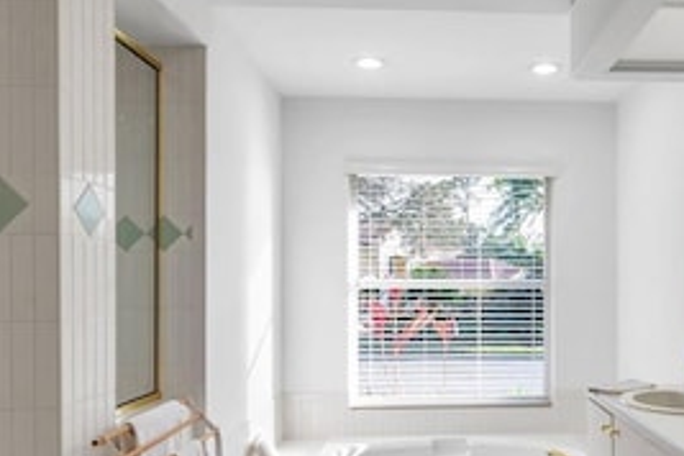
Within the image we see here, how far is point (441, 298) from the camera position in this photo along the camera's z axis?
4078 millimetres

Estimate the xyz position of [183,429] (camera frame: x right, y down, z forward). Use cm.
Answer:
(-51, 69, 235)

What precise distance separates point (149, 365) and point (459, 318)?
1.98m

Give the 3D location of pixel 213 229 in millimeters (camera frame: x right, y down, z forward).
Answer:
(-489, 20, 2895)

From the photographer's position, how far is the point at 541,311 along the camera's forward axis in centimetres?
400

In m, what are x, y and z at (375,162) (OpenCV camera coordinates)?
(0.24, -0.38, 4.10)

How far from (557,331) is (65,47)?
9.92 feet

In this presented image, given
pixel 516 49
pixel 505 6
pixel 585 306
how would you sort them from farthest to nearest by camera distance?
1. pixel 585 306
2. pixel 516 49
3. pixel 505 6

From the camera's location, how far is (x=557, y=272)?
3942mm

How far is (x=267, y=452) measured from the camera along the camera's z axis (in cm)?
336

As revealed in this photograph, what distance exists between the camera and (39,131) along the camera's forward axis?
1.92 meters

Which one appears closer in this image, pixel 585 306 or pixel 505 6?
pixel 505 6

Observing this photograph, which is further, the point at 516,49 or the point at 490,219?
the point at 490,219

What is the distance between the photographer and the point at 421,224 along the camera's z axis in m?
4.14

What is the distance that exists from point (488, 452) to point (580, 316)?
1.01 metres

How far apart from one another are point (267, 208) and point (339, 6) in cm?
135

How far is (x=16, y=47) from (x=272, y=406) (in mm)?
2443

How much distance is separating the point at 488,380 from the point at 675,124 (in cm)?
191

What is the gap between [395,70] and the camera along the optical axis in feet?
11.8

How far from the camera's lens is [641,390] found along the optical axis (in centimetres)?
233

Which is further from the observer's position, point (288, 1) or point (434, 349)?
point (434, 349)

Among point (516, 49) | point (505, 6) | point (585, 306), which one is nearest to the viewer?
point (505, 6)

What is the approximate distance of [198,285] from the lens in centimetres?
279
